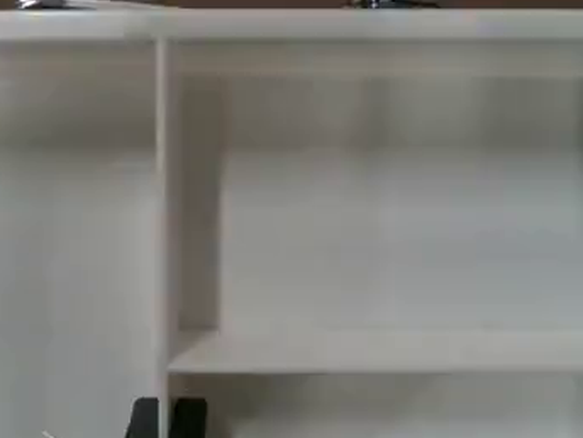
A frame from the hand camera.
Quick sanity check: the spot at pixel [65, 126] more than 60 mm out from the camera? Yes
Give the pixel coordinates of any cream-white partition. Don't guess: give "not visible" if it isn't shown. [373, 231]
